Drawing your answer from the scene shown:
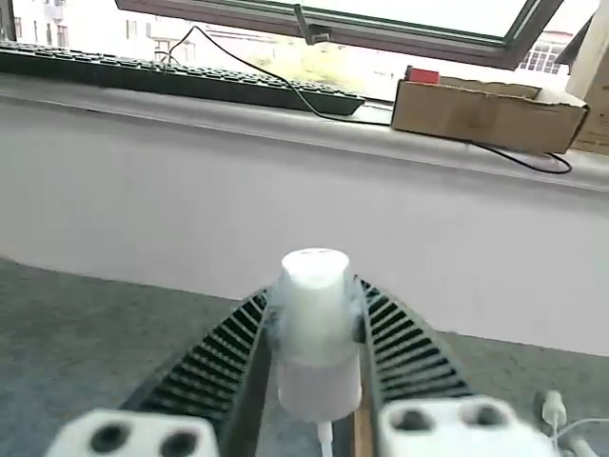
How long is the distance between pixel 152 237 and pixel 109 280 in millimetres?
96

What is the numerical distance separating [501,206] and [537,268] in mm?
102

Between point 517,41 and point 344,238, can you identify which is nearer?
point 344,238

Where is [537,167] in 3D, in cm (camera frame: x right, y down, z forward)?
(23.8, -6.1, 43.9)

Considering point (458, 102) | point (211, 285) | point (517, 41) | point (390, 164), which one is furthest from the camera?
point (517, 41)

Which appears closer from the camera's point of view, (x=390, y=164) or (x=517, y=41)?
(x=390, y=164)

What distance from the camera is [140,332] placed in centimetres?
51.0

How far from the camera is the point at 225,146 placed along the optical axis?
50.5 centimetres

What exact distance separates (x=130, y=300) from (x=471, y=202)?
446mm

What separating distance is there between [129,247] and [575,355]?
60.9cm

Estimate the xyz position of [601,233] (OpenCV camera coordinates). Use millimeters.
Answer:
(358, 8, 517)

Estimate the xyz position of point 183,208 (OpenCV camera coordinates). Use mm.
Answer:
(-152, -23, 543)

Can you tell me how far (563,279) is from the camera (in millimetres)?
546

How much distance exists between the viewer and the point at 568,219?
51.3 cm

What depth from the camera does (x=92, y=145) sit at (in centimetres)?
51.6

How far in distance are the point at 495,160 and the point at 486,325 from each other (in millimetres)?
247

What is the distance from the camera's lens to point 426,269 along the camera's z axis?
55.6 centimetres

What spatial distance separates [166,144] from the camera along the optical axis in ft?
1.671

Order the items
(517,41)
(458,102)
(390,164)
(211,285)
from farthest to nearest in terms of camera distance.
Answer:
(517,41) > (211,285) > (390,164) > (458,102)

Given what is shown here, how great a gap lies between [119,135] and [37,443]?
0.326 m

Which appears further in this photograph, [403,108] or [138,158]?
[138,158]

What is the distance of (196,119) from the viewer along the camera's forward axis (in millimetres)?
475

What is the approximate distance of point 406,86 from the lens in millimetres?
428
